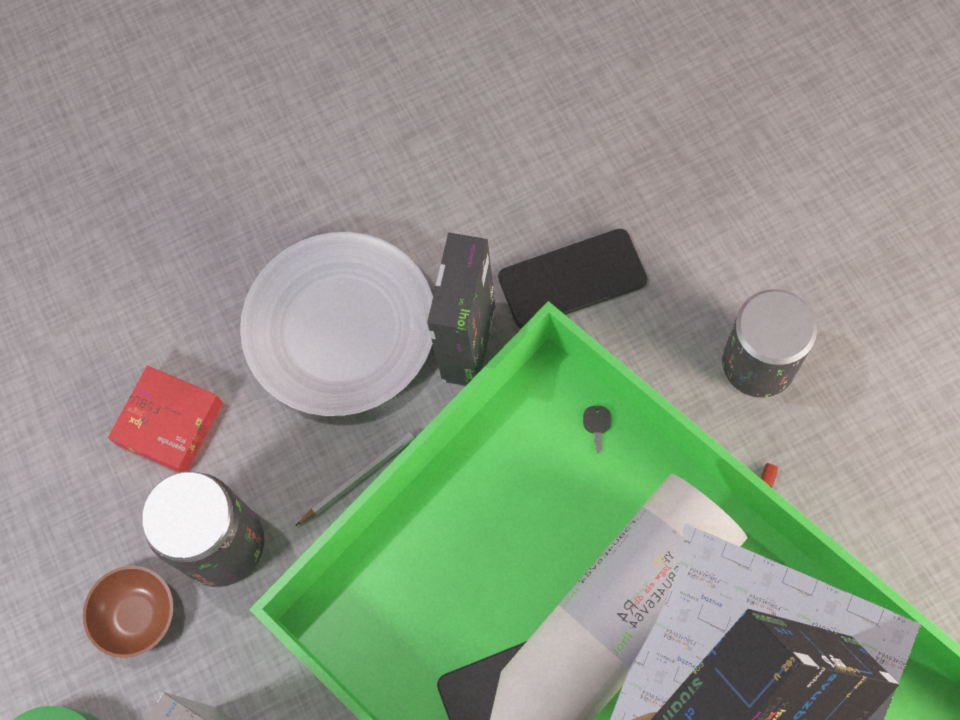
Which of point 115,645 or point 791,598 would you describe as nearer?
point 791,598

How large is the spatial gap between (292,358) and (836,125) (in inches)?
24.55

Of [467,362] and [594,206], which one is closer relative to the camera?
[467,362]

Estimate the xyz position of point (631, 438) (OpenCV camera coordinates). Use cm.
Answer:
(14.9, 7.7, 126.5)

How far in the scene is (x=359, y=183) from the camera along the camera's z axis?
1375 mm

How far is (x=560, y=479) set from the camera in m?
1.255

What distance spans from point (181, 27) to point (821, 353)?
0.788m

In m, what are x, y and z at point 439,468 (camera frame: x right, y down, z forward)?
(-0.040, 0.107, 1.265)

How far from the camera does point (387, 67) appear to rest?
1420 mm

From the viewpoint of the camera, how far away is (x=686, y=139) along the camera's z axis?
1.372 metres

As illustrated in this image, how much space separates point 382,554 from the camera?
48.84 inches

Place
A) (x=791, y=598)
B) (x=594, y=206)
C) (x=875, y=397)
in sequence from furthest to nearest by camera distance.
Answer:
(x=594, y=206), (x=875, y=397), (x=791, y=598)

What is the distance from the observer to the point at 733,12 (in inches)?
55.91

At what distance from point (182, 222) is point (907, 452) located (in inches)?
30.63

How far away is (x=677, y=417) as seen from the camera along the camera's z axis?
1.195 m

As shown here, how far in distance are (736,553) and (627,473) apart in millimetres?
190

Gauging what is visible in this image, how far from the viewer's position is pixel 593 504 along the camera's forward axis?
4.087 ft
